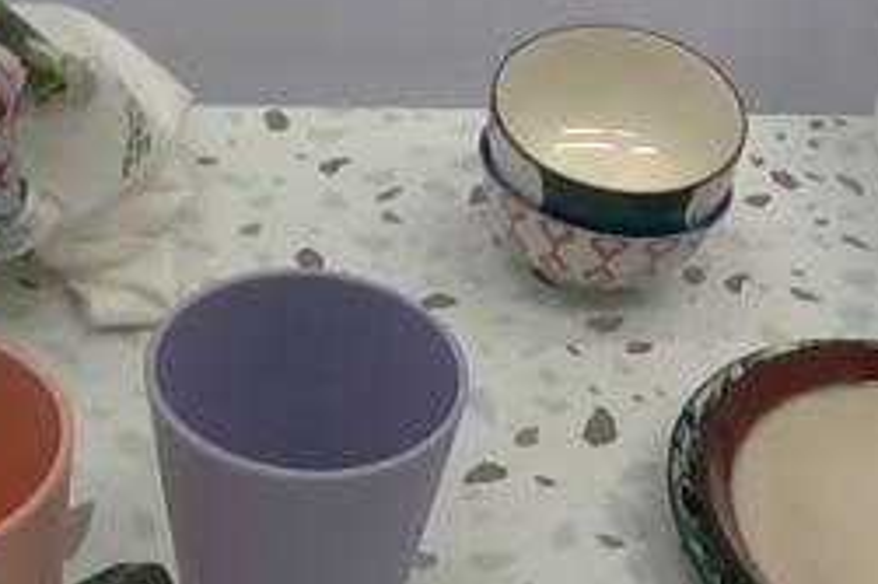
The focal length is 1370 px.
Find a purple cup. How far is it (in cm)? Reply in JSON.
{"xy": [309, 389], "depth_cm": 41.7}
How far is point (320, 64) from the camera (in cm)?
73.8
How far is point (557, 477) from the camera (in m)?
0.543
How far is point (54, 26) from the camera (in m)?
0.581
